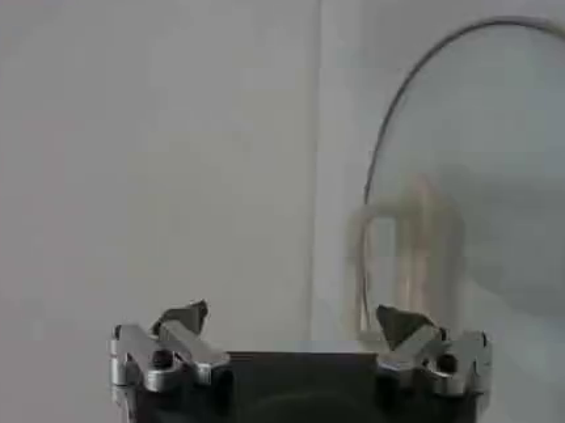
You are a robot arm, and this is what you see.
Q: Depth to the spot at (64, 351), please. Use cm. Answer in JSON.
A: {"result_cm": 58.4}
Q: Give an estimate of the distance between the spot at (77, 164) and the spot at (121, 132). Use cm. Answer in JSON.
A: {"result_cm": 6.8}
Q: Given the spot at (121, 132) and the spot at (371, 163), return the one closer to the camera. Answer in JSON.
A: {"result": "spot at (371, 163)"}
